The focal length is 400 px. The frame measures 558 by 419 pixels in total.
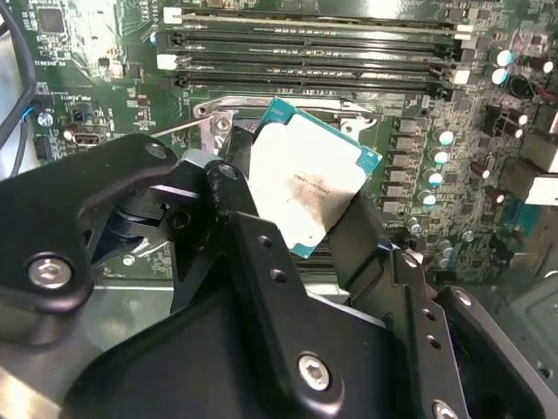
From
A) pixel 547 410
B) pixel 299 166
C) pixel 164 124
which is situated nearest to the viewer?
pixel 547 410

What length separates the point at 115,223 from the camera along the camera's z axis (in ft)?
0.32

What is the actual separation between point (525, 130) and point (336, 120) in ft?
0.38

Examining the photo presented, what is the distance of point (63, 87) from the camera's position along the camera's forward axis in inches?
8.29

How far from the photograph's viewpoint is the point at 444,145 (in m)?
0.24

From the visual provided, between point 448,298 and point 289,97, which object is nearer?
point 448,298

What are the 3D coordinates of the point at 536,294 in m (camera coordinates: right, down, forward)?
(0.149, 0.049, 0.232)

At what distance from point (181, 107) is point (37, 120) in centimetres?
8.1

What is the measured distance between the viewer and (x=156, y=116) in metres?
0.22

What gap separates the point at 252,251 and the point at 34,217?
40mm

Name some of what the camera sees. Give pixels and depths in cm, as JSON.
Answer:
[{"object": "cpu", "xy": [308, 187], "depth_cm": 14.5}]

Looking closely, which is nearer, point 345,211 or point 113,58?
point 345,211

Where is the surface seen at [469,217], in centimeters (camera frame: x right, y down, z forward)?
(12.7, 0.5, 26.5)

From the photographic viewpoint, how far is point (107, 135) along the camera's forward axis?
0.738 feet

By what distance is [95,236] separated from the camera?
0.09 m

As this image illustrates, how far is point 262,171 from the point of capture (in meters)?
0.14

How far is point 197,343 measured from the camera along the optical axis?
0.217ft
